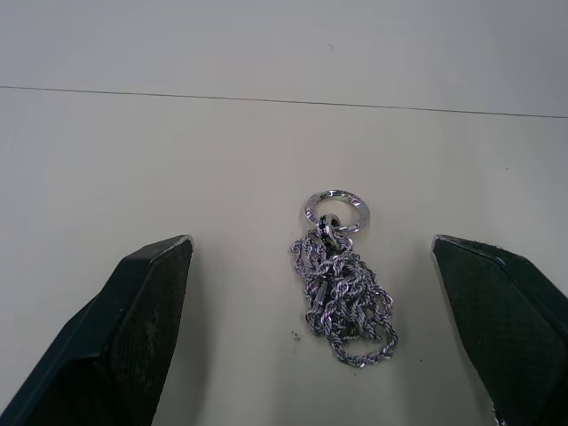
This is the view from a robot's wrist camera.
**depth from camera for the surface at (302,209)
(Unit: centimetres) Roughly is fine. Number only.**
12

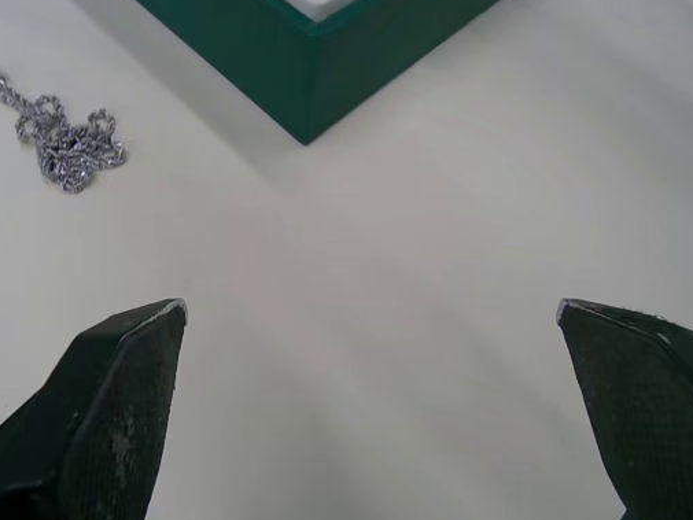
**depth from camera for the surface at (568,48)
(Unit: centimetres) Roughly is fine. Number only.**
28

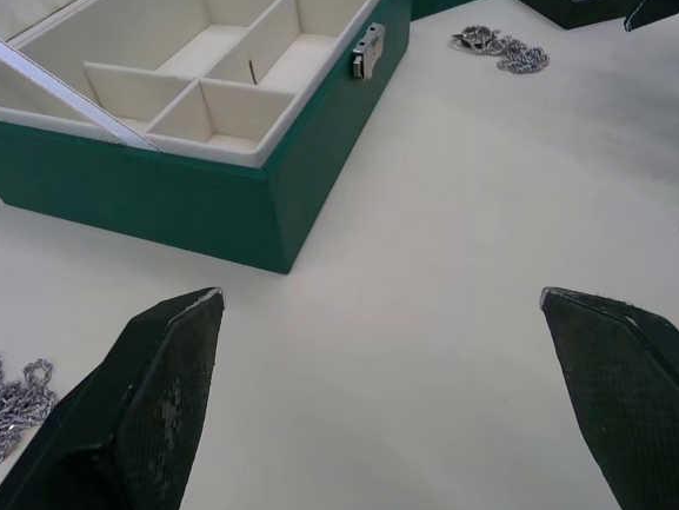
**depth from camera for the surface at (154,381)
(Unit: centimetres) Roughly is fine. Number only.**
6

